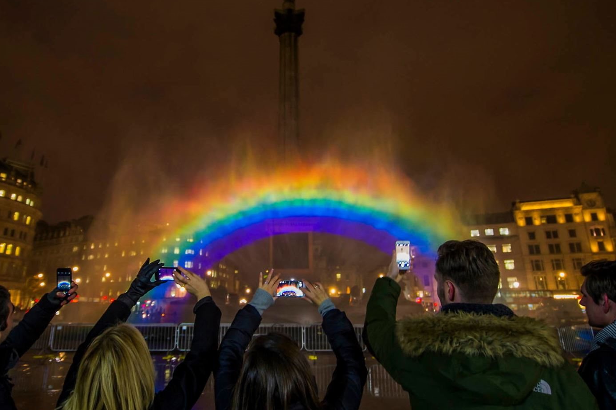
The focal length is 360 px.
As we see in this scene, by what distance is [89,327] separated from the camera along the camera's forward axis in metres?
15.3

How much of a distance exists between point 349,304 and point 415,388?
30.2 m

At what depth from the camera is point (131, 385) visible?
208 centimetres

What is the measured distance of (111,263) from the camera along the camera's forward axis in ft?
223

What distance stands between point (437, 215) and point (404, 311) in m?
49.6

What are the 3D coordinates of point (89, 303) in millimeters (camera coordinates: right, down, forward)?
(-19762, 8970, 31896)

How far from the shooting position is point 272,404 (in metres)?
2.03

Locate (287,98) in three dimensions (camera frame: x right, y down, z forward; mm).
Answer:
(-2484, -12973, 43852)

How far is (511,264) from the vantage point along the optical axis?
221 feet

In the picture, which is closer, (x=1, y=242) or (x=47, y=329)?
(x=47, y=329)

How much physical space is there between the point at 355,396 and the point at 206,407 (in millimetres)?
5985

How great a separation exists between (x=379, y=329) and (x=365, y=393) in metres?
6.40

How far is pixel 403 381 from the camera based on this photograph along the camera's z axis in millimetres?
2347

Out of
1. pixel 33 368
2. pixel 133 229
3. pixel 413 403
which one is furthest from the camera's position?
pixel 133 229

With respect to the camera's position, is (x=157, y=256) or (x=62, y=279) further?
(x=157, y=256)

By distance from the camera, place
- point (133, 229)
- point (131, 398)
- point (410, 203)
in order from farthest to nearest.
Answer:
point (410, 203)
point (133, 229)
point (131, 398)

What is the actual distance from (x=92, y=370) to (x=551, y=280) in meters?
77.2

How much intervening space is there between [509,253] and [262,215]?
50.1 metres

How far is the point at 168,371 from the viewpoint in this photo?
1023 centimetres

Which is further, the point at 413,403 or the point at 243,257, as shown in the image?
the point at 243,257

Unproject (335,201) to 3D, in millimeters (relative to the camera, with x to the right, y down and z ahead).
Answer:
(4249, -557, 55088)

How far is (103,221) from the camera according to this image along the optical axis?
6756cm

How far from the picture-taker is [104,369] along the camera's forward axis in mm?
2069
